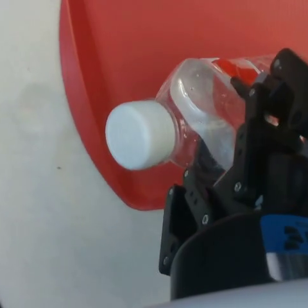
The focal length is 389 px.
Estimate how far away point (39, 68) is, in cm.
41.7
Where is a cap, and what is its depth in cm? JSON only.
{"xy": [140, 134], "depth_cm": 23.6}
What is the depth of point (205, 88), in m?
0.264
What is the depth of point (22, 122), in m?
0.443
